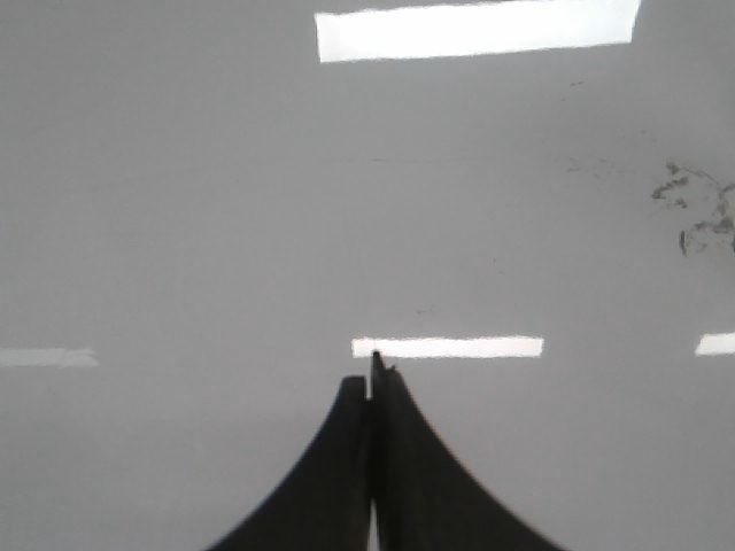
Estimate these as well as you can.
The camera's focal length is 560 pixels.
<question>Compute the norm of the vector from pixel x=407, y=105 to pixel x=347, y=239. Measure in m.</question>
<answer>0.098</answer>
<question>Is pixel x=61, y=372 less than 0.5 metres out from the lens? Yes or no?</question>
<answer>yes</answer>
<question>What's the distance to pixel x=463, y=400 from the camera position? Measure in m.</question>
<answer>0.330</answer>
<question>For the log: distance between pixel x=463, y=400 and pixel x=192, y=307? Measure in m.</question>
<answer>0.174</answer>
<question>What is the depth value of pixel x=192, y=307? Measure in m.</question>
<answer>0.352</answer>
